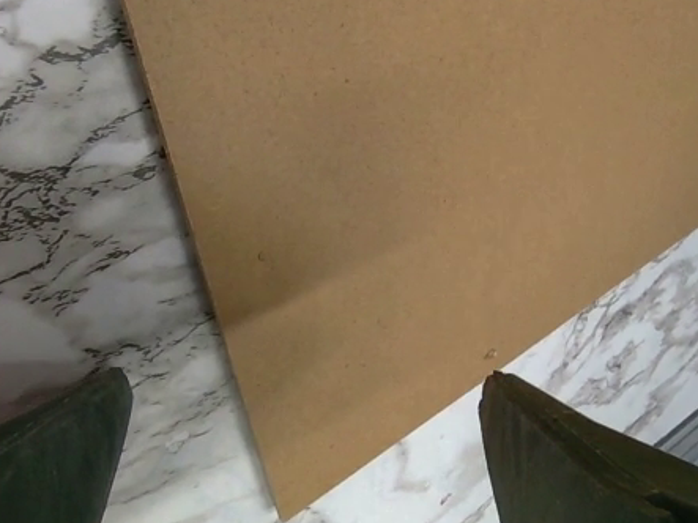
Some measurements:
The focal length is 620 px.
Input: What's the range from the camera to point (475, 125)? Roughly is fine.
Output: The range from the camera to point (475, 125) is 8 inches.
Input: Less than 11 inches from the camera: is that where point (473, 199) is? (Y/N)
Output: Y.
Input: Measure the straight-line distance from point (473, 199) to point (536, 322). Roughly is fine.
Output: Point (473, 199) and point (536, 322) are 3 inches apart.
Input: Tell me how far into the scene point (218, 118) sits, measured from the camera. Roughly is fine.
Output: From where the picture was taken, point (218, 118) is about 5 inches away.
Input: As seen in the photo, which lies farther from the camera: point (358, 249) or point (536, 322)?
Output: Given point (358, 249) and point (536, 322), the farther one from the lens is point (536, 322).
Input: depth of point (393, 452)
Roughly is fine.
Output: The depth of point (393, 452) is 9 inches.
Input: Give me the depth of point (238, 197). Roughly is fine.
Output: The distance between the camera and point (238, 197) comes out to 6 inches.
